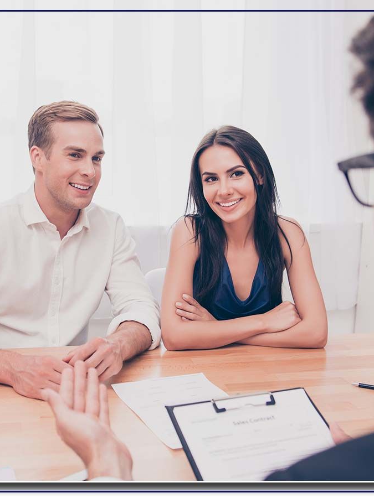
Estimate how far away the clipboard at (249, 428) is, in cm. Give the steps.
Endpoints: (182, 447), (328, 425)
Physical span ~ 23.5 cm
Span in pixels = sqrt((328 - 182)**2 + (447 - 425)**2) = 148 px
Focal length ~ 510 px
Distance from the camera = focal length * physical span / span in pixels = 510 * 23.5 / 148 = 81.0 cm
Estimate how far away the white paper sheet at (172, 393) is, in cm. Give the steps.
Endpoints: (112, 386), (182, 447)
Physical span ~ 16.3 cm
Span in pixels = sqrt((182 - 112)**2 + (447 - 386)**2) = 93 px
Distance from the camera = focal length * physical span / span in pixels = 510 * 16.3 / 93 = 89.4 cm
